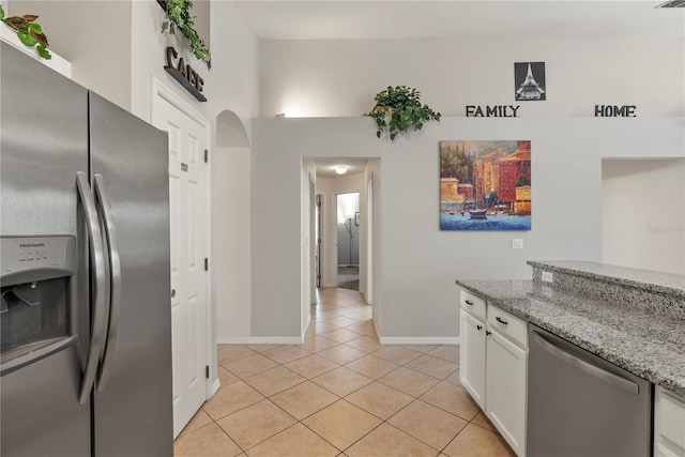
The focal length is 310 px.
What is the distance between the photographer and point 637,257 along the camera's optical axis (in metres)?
4.20

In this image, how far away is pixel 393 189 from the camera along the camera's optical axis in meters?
3.48

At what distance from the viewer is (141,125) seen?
3.77 feet

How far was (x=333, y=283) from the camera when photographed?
22.2 feet

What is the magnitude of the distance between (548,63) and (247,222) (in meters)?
4.26

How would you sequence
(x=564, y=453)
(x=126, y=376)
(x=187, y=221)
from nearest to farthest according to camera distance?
(x=126, y=376), (x=564, y=453), (x=187, y=221)

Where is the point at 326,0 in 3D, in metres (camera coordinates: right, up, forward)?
(-0.16, 2.40, 3.23)

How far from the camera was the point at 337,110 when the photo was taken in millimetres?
4082

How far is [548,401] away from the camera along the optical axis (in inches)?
54.7

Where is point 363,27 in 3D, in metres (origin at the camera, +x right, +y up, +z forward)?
(0.25, 2.43, 3.71)

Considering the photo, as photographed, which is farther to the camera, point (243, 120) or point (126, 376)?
point (243, 120)

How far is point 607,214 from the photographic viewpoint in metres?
4.62

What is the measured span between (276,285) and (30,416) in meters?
2.78

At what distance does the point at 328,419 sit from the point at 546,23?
4706mm

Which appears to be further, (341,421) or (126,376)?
(341,421)

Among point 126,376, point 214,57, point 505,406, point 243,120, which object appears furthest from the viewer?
point 243,120

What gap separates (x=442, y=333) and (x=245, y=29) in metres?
4.08

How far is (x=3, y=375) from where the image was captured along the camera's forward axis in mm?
629

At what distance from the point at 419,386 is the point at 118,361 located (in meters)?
2.23

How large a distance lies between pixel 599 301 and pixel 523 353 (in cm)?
65

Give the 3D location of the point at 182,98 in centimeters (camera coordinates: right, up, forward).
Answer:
(-101, 82, 194)

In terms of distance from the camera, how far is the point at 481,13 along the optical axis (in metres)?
3.44

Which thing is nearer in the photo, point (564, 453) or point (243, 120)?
point (564, 453)
